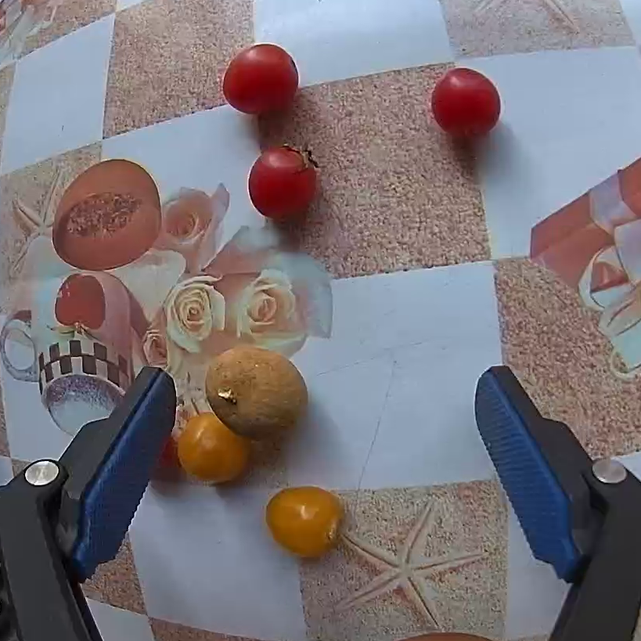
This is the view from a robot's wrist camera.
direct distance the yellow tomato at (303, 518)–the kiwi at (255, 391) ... 4 centimetres
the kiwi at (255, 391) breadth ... 3 centimetres
